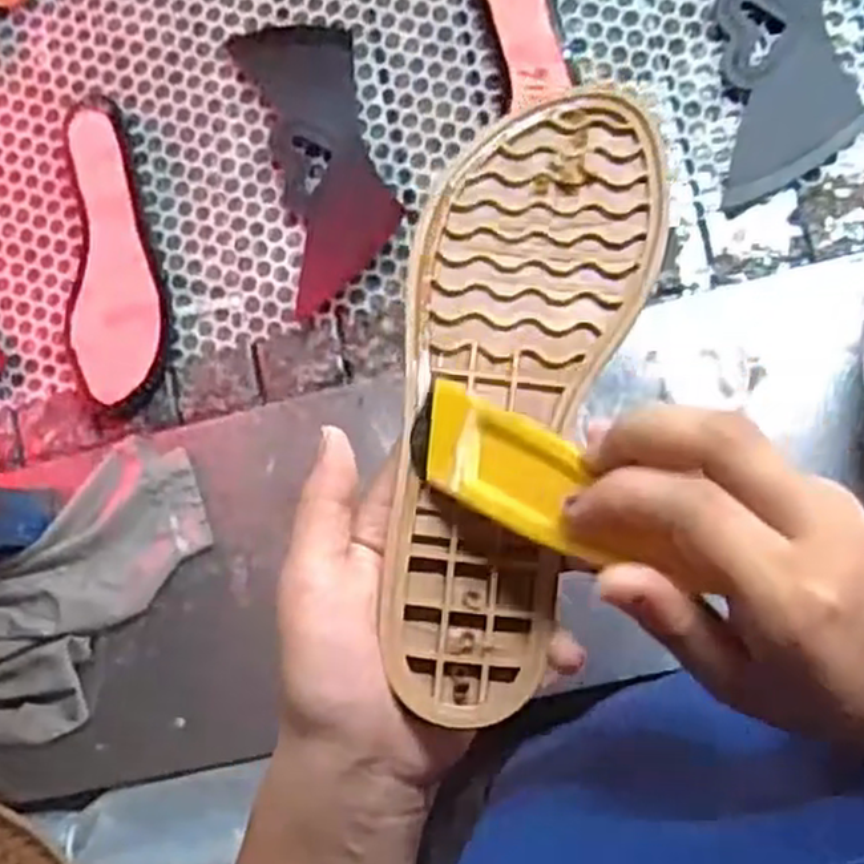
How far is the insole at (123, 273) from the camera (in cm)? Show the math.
Endpoints: (107, 102), (109, 410)
Physical size ≈ 22.9 cm
Size in the image = √((109 - 107)² + (410 - 102)²) = 308 px
Focal length ≈ 990 px
Distance from the camera = focal length × physical size / size in the image = 990 × 22.9 / 308 = 73.6 cm
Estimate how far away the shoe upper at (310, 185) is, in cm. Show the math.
Endpoints: (266, 26), (336, 298)
Physical size ≈ 20.5 cm
Size in the image = √((336 - 266)² + (298 - 26)²) = 281 px
Distance from the camera = focal length × physical size / size in the image = 990 × 20.5 / 281 = 72.2 cm
